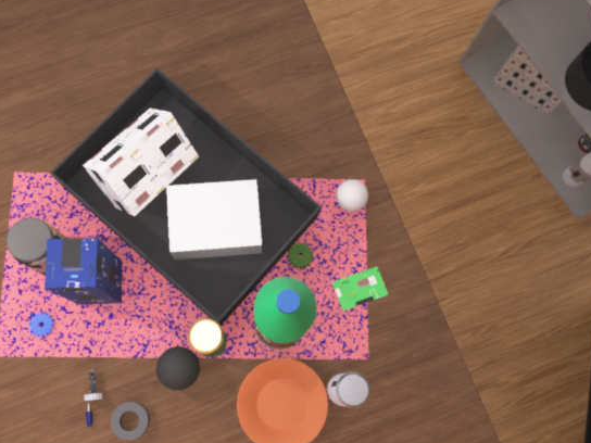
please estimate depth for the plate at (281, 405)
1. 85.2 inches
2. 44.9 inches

2

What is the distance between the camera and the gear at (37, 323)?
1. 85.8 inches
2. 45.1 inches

2

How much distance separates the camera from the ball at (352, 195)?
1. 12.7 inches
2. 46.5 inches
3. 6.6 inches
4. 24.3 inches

2

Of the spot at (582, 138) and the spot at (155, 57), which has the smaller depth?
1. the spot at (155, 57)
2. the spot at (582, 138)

1

